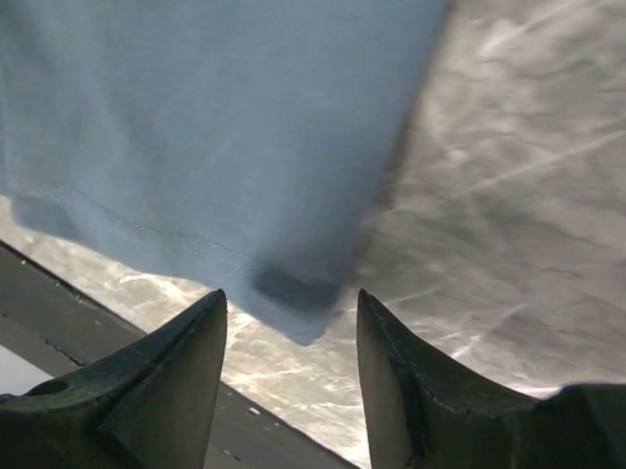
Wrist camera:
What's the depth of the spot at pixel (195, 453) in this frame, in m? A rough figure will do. About 0.11 meters.
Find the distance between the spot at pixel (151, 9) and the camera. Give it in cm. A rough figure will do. It's 12 centimeters away.
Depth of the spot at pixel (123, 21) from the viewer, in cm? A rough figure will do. I'd estimate 12 centimeters.
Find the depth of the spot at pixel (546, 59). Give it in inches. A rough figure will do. Roughly 4 inches from the viewpoint.
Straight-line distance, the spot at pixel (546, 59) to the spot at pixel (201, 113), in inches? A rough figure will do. Best guess: 3 inches.
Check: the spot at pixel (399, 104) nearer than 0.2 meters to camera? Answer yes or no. Yes.
